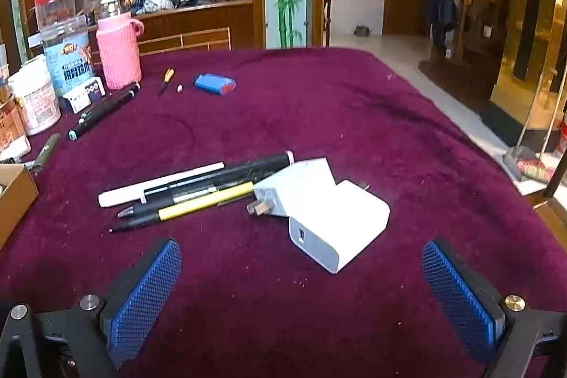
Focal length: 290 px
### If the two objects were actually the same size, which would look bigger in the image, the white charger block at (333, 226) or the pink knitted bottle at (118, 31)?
The white charger block.

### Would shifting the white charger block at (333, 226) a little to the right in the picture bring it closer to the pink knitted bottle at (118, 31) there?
No.

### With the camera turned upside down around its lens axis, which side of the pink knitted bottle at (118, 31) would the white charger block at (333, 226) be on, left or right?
Left.

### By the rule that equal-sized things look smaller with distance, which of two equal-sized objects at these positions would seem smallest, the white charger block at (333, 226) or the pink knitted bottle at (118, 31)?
The pink knitted bottle.

